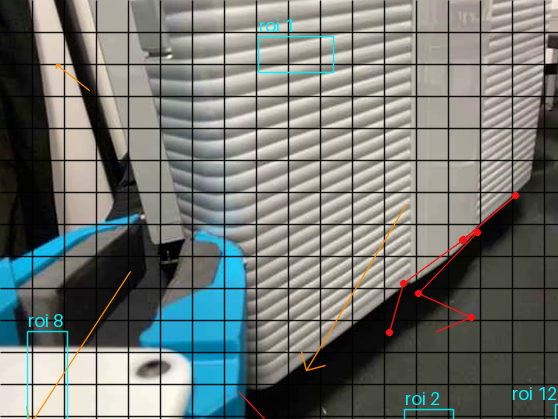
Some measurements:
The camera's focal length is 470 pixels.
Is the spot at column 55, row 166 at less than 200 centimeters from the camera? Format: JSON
{"result": true}
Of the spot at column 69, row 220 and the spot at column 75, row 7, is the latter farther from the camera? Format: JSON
{"result": false}
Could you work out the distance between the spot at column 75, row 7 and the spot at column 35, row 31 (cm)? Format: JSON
{"result_cm": 8.5}
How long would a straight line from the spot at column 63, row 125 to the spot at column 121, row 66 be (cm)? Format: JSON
{"result_cm": 76.8}
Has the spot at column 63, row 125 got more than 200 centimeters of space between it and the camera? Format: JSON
{"result": false}
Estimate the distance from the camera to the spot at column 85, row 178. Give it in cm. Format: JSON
{"result_cm": 103.3}
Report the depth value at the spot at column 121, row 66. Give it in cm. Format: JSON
{"result_cm": 28.6}
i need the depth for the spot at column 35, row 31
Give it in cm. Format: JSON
{"result_cm": 88.8}
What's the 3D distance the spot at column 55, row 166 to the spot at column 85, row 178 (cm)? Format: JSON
{"result_cm": 6.5}
